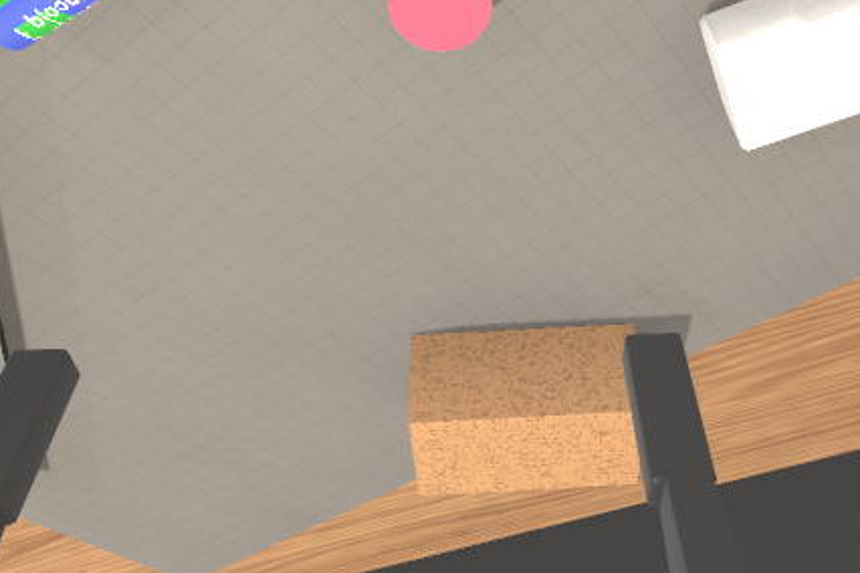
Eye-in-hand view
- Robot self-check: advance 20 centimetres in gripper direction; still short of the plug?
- no
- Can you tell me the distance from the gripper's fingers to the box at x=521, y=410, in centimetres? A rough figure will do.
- around 15 centimetres
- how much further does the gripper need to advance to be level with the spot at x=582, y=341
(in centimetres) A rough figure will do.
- around 10 centimetres
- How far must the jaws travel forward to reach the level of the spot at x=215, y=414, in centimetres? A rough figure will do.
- around 11 centimetres
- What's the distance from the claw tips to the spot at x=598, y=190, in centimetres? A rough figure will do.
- around 13 centimetres
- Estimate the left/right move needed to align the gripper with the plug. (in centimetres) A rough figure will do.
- 10 centimetres to the right
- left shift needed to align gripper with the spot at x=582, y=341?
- no
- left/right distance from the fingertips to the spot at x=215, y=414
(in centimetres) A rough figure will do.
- 8 centimetres to the left
